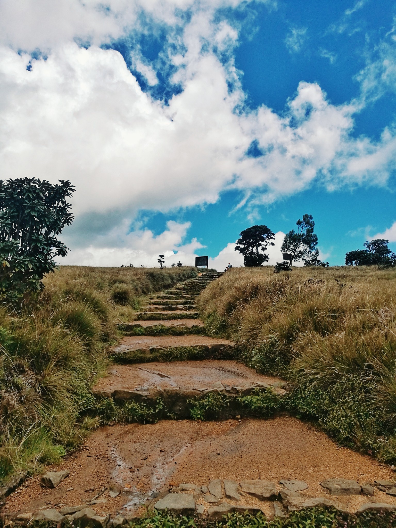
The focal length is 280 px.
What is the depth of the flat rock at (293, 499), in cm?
247.7
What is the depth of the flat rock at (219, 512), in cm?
236.9
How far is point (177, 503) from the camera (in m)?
2.459
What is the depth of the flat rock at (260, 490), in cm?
263.7
